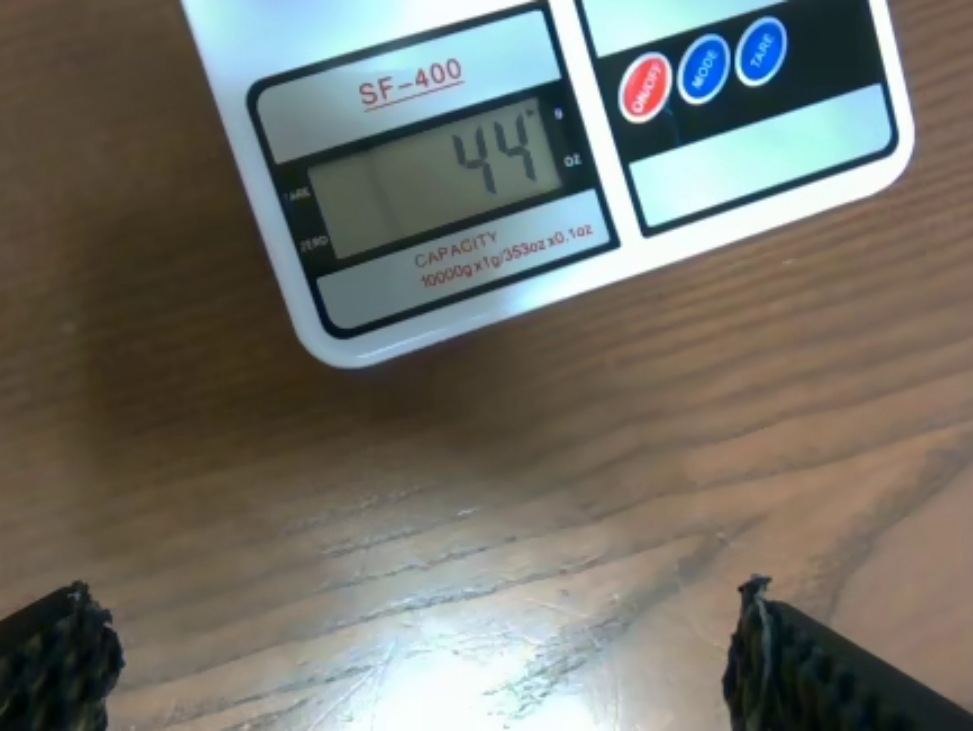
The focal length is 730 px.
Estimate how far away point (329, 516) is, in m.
0.17
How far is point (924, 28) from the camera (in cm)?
18.7
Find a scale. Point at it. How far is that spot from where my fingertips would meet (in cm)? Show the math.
Where the fingertips would meet: pixel (420, 642), depth ≈ 9.5 cm
Scale: pixel (515, 138), depth ≈ 15.5 cm
Forward = object depth − fingertip depth = 15.5 − 9.5 = 6.0 cm
Right of the fingertips ≈ 2.0 cm
Down from the fingertips ≈ -8.6 cm
Total distance = √(forward² + right² + down²) = √(6.0² + 2.0² + (-8.6)²) = 10.7 cm
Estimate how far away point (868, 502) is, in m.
0.18
